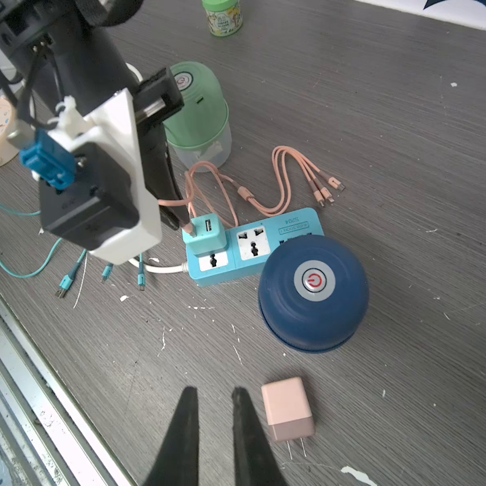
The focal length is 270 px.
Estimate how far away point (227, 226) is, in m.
0.36
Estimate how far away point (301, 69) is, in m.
0.43
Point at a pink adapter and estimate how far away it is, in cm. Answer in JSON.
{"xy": [286, 408], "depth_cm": 25.3}
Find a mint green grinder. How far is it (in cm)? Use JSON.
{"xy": [203, 109], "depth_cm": 30.5}
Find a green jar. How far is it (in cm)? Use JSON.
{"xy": [222, 16], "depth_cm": 46.4}
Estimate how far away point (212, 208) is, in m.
0.37
